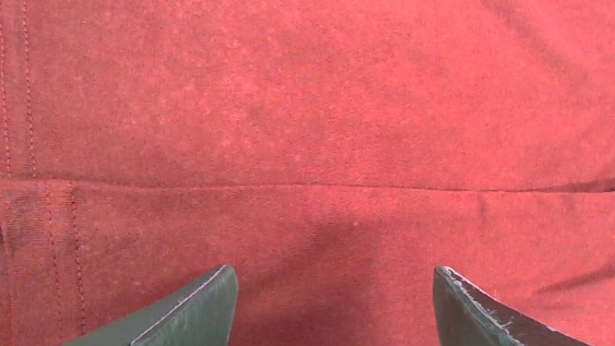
Robot self-check: advance 4 centimetres in gripper direction; still short of the maroon cloth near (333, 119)?
yes

